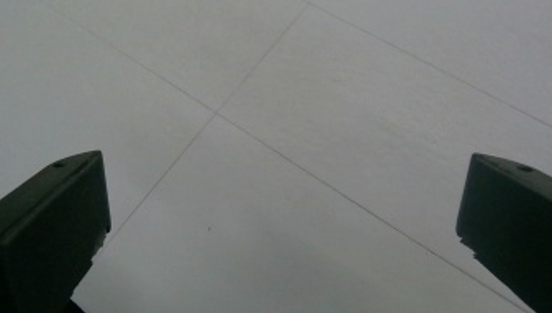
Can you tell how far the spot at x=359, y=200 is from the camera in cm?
17.5 centimeters

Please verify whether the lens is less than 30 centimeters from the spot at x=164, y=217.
yep

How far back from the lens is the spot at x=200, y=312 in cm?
15.3 centimeters

